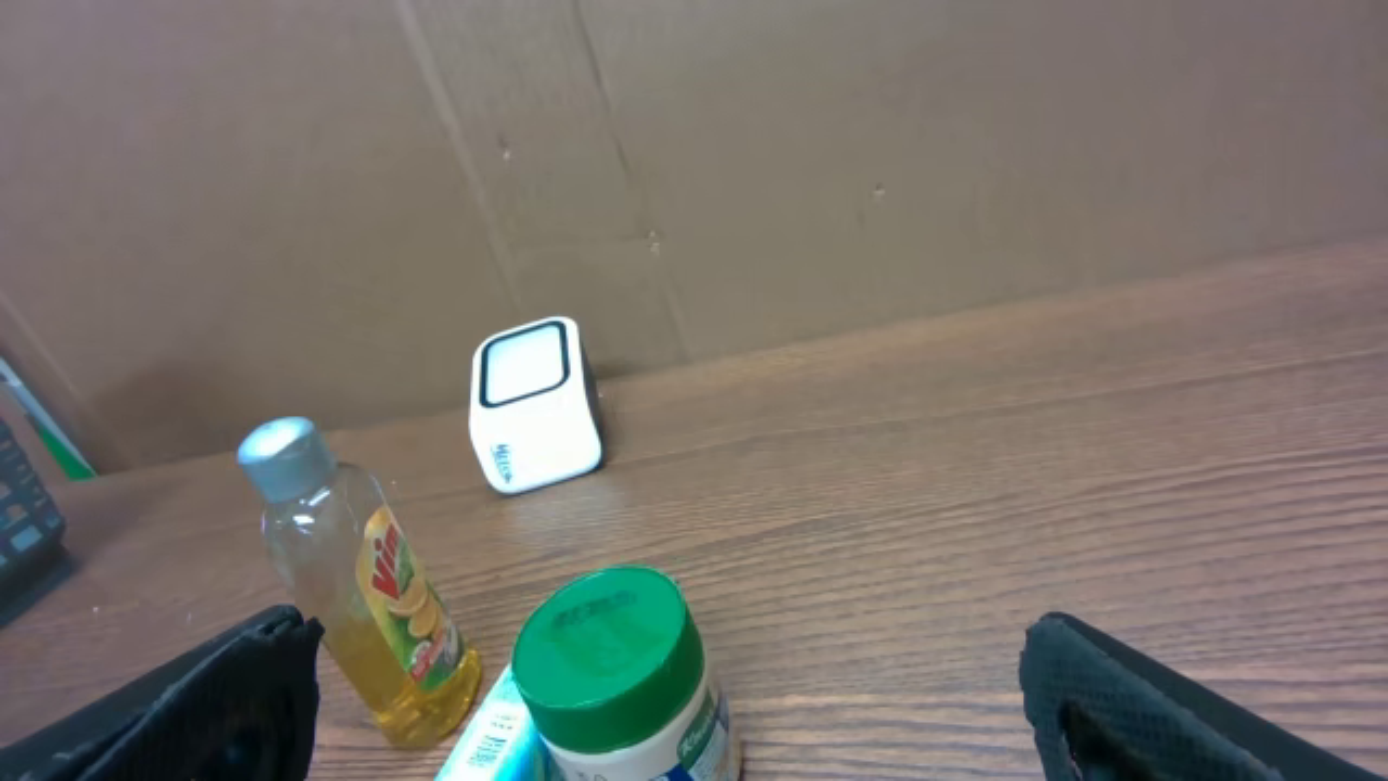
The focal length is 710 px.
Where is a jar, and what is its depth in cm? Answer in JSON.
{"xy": [623, 697], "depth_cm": 22.5}
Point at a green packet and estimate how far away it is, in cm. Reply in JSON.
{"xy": [504, 738], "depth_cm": 26.4}
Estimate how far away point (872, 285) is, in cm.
60.1
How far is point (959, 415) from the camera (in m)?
0.457
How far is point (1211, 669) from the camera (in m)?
0.261
